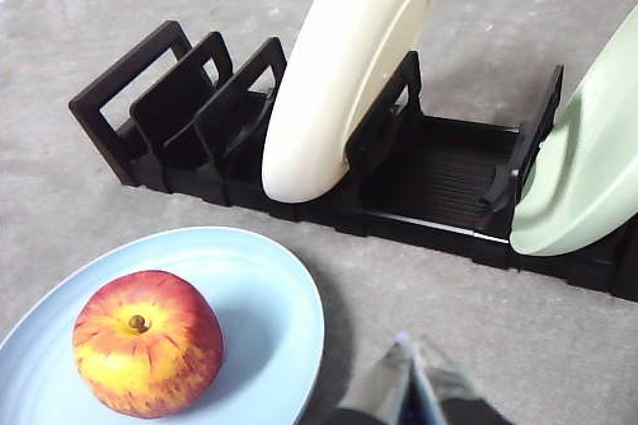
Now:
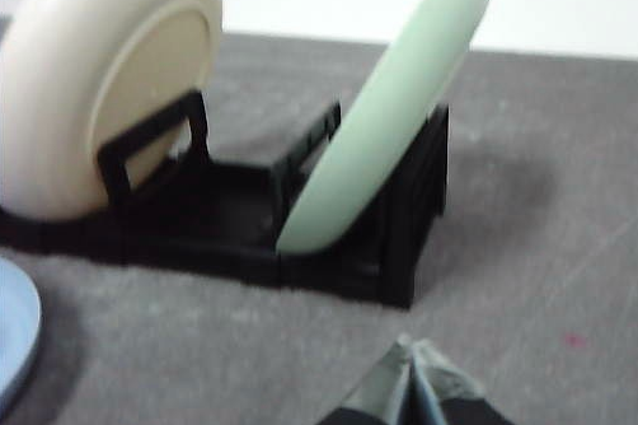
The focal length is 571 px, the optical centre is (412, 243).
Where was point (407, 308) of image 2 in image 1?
[637, 300]
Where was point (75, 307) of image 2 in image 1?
[334, 279]
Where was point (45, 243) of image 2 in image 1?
[295, 212]
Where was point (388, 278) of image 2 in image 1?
[622, 274]
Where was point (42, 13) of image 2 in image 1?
[315, 54]
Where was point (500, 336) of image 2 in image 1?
out of view
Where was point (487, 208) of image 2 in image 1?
out of view
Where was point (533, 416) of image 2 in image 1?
out of view
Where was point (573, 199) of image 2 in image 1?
out of view
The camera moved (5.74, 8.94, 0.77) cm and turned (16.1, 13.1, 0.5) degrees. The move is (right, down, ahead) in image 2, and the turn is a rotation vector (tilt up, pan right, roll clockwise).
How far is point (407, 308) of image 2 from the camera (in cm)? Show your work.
Match in image 1: (637, 300)
Lens distortion: small
With the camera's turn undone = (637, 300) rotated by (-16.1, -13.1, -0.5) degrees = (507, 461)
Shift in y = 461 - 308 = 153 px
Pixels from centre = 461 - 243 = 218 px
Depth = (focal length × move down - pixels from centre × move ahead) / shift = (571 × 8.94 - 218 × 0.77) / 153 = (5104.74 - 167.86) / 153 = 4936.88 / 153 = 32.3 cm
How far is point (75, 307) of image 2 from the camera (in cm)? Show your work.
Match in image 1: (334, 279)
Lens distortion: small
With the camera's turn undone = (334, 279) rotated by (-16.1, -13.1, -0.5) degrees = (185, 458)
Shift in y = 458 - 307 = 151 px
Pixels from centre = 458 - 243 = 215 px
Depth = (focal length × move down - pixels from centre × move ahead) / shift = (571 × 8.94 - 215 × 0.77) / 151 = (5104.74 - 165.55) / 151 = 4939.19 / 151 = 32.7 cm
